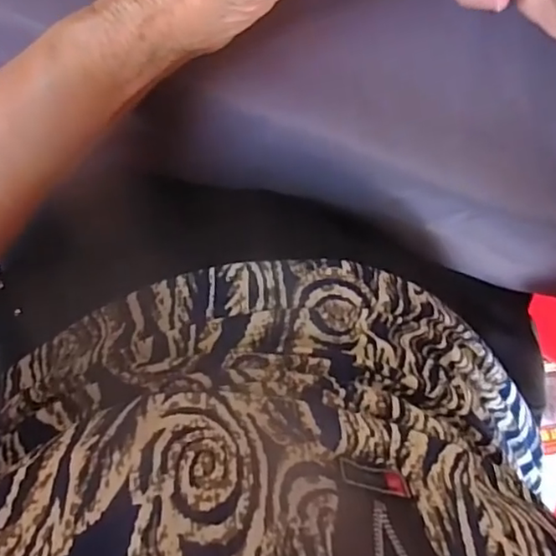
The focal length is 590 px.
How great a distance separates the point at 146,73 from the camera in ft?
0.705

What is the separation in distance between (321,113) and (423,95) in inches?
2.06

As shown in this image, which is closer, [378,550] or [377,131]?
[378,550]

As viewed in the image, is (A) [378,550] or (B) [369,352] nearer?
(A) [378,550]

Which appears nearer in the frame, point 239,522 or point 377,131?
point 239,522

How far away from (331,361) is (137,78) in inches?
5.83

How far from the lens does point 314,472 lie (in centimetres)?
21.8

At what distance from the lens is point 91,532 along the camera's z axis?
18.0 centimetres

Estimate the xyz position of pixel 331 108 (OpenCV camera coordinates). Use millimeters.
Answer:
(25, -83, 276)

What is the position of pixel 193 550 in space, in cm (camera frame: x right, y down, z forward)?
(-2.4, 7.5, 17.6)

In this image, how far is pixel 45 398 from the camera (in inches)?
11.10

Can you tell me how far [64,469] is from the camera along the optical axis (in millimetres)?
197

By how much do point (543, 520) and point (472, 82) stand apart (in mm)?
193

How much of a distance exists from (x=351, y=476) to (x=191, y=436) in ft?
0.194

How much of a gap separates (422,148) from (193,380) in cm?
15.7

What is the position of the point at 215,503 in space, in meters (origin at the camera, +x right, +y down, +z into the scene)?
(-0.020, 0.067, 0.189)

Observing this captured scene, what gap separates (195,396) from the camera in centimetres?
22.9

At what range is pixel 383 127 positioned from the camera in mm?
284

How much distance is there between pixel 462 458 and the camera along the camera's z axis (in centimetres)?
25.8

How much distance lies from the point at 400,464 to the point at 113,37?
19.4 centimetres

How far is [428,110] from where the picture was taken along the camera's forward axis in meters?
0.287
